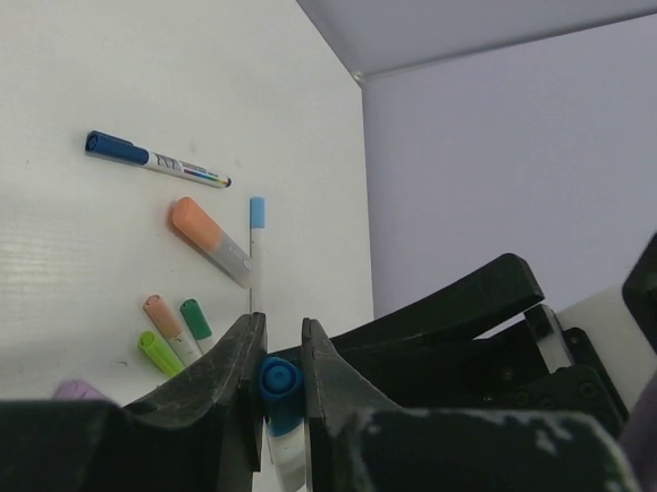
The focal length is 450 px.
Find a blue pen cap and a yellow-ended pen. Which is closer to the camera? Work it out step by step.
Blue pen cap: at (103, 144), depth ≈ 25.1 cm
Yellow-ended pen: at (151, 345), depth ≈ 27.7 cm
Compare the depths: 25.1 < 27.7
Answer: blue pen cap
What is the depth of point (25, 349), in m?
0.212
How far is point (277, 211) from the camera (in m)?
0.465
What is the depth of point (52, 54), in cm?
23.3
